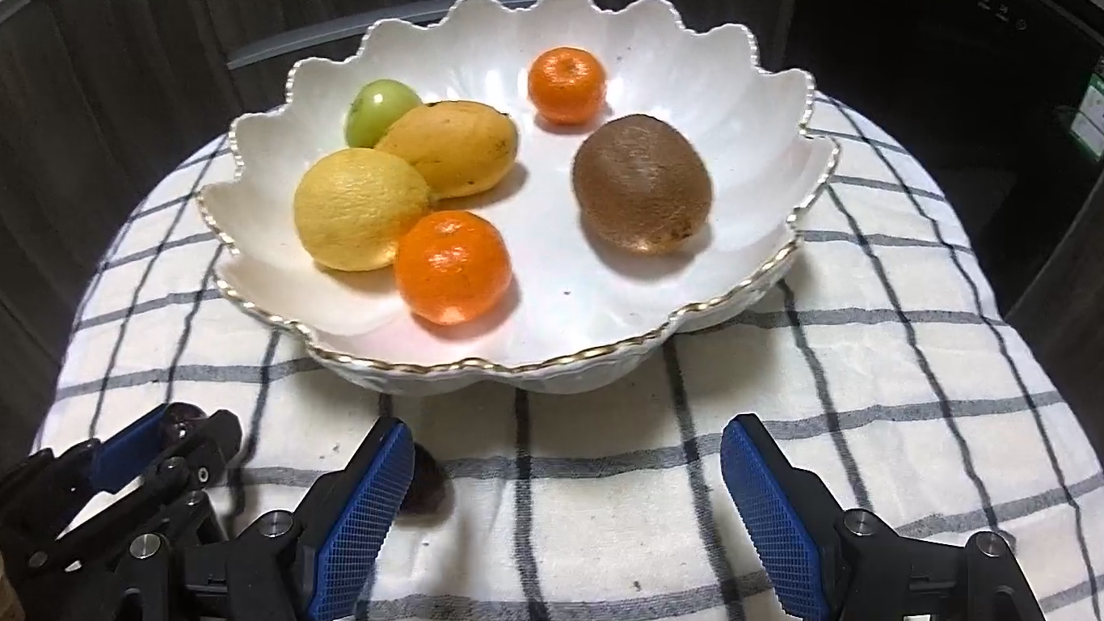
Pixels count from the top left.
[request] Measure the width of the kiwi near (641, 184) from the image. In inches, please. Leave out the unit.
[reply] 2.1
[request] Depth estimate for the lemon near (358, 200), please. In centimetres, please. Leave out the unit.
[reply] 18.8
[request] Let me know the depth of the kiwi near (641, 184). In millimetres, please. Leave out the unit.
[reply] 189
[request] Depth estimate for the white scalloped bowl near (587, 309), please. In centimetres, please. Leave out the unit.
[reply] 20.4
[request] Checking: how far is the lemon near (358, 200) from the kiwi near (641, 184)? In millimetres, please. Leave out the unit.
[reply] 113
